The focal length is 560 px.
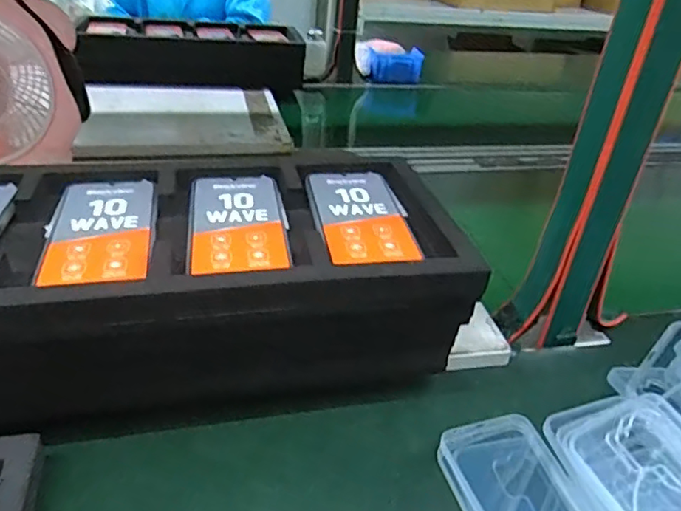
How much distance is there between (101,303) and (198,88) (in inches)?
35.74

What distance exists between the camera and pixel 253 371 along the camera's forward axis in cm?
46.6

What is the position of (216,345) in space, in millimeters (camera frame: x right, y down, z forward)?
(-95, 69, 431)

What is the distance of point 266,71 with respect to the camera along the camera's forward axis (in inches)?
48.36

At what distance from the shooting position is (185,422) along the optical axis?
1.564ft

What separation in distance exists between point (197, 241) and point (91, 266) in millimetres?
80

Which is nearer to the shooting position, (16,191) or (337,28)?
(16,191)

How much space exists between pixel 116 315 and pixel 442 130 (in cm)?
88.6

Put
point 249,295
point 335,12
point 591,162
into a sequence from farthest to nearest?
1. point 335,12
2. point 591,162
3. point 249,295

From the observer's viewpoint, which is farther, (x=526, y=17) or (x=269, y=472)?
(x=526, y=17)

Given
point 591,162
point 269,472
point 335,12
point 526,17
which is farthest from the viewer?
point 526,17

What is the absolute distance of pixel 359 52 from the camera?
1.417 meters

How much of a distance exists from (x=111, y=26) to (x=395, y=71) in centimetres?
65.7

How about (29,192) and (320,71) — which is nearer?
(29,192)

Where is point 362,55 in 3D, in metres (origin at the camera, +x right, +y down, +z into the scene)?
(0.055, -0.501, 1.412)

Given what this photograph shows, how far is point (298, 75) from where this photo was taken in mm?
1238

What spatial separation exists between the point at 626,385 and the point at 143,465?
408mm

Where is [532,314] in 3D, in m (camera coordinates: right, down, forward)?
(0.190, 0.059, 0.558)

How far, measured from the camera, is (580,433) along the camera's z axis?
17.47 inches

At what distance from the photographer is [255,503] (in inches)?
16.28

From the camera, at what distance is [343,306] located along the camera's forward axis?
42.3 cm

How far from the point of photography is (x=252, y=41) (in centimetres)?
120.3

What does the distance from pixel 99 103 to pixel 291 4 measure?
186.7 centimetres
